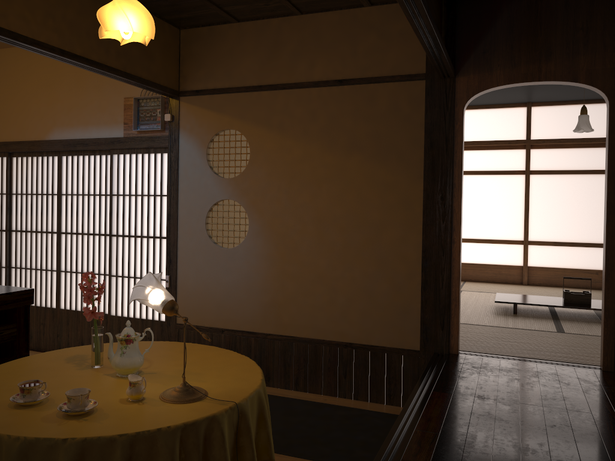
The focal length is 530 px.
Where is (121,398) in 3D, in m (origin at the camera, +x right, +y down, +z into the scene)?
(-0.76, 0.75, 2.16)

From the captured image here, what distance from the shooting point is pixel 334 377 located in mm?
4182

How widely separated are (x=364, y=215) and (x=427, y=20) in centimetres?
173

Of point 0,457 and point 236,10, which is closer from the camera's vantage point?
point 0,457

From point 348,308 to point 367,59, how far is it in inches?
75.8

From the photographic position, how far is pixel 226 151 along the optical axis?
5.66m

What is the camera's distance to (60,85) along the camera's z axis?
5189 millimetres

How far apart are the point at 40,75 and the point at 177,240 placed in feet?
7.46

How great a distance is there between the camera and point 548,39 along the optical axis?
3.63 metres

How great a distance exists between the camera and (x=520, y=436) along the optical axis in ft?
8.10

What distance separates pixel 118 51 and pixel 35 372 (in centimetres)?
246

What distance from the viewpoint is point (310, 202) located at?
168 inches

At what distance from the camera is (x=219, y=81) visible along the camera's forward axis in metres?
4.55

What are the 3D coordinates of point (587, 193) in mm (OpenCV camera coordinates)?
(5865, -451, 11145)

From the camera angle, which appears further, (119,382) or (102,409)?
(119,382)

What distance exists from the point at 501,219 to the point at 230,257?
862 cm

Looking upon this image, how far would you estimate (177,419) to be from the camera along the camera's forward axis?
1.96 m

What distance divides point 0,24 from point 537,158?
10757mm

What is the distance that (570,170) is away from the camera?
7381 mm

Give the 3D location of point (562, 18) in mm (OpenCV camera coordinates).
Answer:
(1721, -1325, 3594)

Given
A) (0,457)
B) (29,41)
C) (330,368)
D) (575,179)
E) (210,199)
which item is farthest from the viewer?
(575,179)

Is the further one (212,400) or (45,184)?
(45,184)

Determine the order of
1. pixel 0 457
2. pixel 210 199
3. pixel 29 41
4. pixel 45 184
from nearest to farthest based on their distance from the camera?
pixel 0 457, pixel 29 41, pixel 210 199, pixel 45 184
